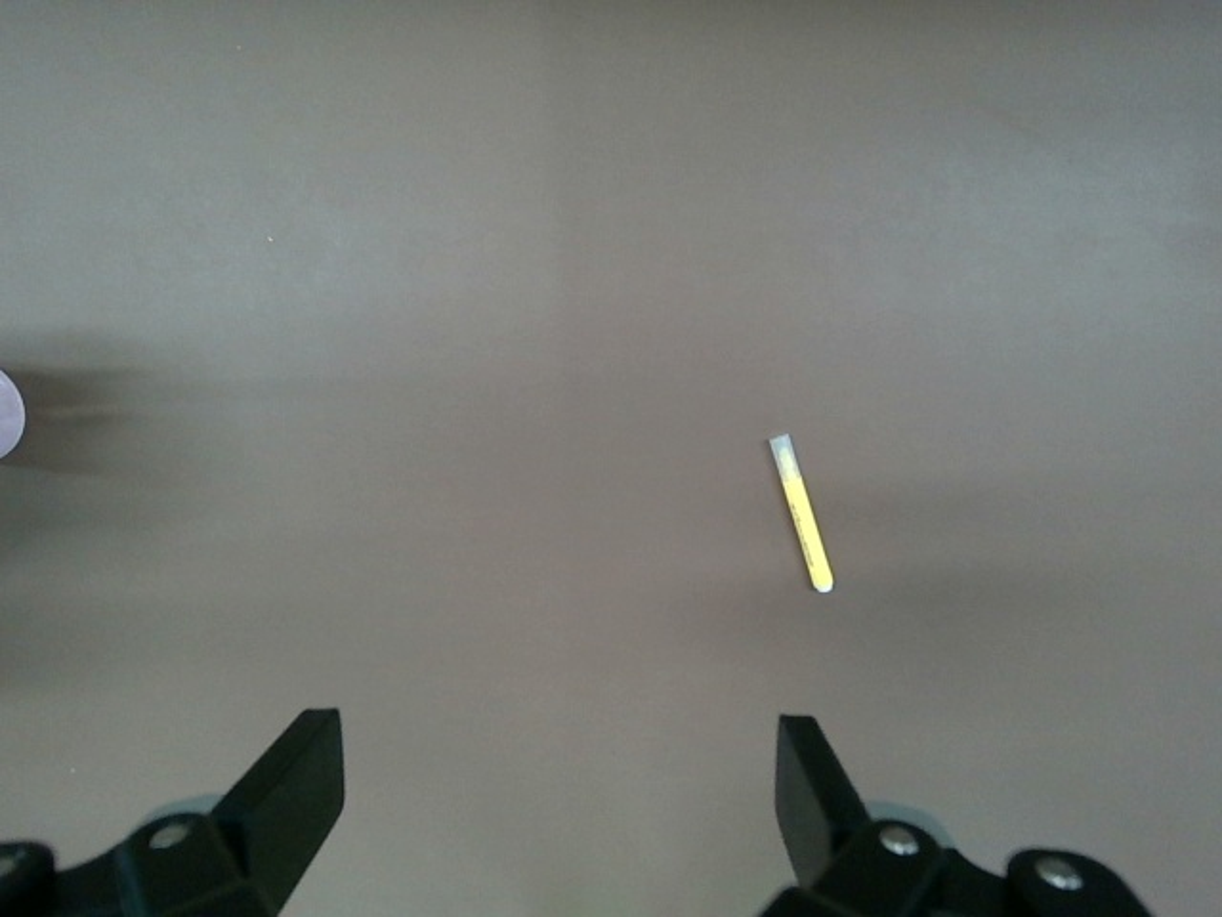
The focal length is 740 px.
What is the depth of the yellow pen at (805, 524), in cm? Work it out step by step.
True span ≈ 13.5 cm
Edges: (778, 436), (826, 591)
Apparent span = √((826 − 778)² + (591 − 436)²) = 162 px
Distance from the camera = focal length × true span / apparent span = 740 × 13.5 / 162 = 61.7 cm
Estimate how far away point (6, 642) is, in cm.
59.5
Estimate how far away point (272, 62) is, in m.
0.532
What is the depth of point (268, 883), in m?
0.118
